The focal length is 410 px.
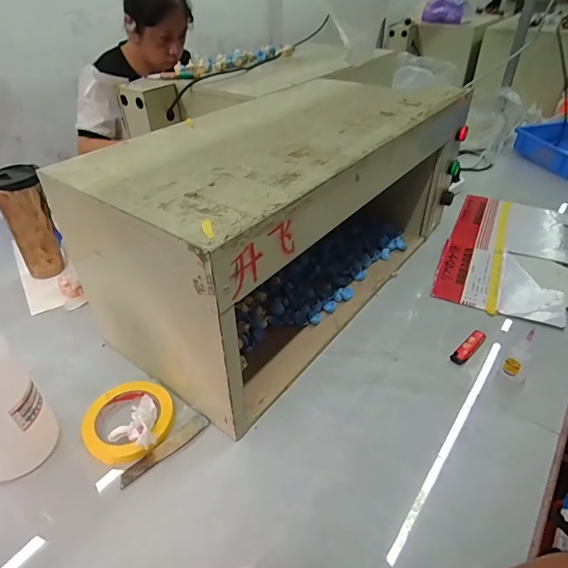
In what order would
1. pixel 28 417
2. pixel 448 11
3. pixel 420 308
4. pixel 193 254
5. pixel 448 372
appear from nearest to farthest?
pixel 193 254 → pixel 28 417 → pixel 448 372 → pixel 420 308 → pixel 448 11

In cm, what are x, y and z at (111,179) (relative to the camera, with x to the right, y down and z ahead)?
(-19.1, -11.5, 45.2)

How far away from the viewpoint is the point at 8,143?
1833mm

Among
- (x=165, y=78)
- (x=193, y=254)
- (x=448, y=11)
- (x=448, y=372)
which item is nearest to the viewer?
(x=193, y=254)

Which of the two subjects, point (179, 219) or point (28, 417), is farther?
point (28, 417)

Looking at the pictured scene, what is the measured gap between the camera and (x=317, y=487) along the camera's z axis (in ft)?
1.506

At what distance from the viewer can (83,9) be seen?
1872 millimetres

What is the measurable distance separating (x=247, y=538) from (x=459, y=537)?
0.708 feet

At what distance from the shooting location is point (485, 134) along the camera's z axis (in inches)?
45.50

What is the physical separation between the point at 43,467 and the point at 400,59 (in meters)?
1.401

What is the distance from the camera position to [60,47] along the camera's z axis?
187.1cm

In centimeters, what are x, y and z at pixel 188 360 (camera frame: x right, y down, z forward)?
(-11.1, 8.9, 47.5)

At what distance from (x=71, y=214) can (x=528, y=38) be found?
121.5 centimetres

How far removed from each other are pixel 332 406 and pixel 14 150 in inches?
78.57

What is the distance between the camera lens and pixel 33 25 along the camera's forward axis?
1777mm

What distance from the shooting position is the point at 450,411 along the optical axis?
1.681 feet

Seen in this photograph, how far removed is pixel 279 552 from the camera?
16.10 inches

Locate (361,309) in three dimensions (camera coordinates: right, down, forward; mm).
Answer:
(129, 42, 682)

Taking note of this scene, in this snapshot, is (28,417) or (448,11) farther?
(448,11)

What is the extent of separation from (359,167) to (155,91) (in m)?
0.490

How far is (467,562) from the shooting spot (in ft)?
1.307

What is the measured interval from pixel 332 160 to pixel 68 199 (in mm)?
303

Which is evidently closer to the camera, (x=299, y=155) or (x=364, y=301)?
(x=299, y=155)
